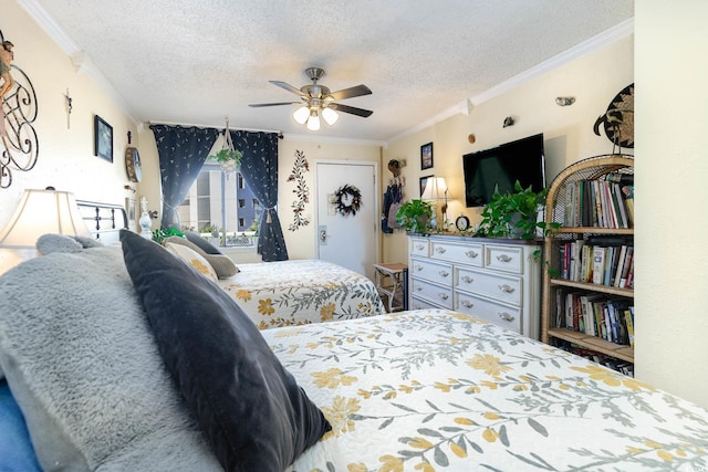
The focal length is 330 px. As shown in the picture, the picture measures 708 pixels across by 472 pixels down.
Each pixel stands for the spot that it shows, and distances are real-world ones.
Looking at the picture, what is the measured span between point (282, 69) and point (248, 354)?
2.66 m

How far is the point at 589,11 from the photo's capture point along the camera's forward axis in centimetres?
204

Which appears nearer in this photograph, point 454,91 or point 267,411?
point 267,411

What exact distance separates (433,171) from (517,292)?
2.16m

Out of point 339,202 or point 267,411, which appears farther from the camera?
point 339,202

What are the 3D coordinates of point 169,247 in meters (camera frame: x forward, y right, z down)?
(2.34, -1.32, 0.08)

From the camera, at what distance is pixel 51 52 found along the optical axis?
207cm

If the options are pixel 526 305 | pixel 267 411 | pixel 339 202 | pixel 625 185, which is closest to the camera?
pixel 267 411

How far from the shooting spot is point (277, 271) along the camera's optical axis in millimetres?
3154

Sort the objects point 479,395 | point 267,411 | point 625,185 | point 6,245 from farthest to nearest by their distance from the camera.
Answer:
point 625,185 > point 6,245 > point 479,395 > point 267,411

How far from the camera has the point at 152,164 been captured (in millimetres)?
4207

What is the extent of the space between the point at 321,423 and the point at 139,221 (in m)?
3.89

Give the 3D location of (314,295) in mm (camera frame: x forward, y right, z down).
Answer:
(2453, -295, 449)

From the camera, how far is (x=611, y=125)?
2271 millimetres

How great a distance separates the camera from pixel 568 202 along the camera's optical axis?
2350 mm

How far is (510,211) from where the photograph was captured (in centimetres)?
252

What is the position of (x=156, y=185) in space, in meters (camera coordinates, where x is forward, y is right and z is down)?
(4.24, -2.57, -0.66)

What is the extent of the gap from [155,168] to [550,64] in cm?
449

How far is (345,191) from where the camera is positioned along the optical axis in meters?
5.12

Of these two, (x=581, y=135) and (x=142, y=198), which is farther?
(x=142, y=198)

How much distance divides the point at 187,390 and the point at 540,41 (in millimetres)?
2981

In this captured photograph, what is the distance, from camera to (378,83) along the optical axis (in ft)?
9.98

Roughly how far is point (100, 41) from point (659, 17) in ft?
10.5
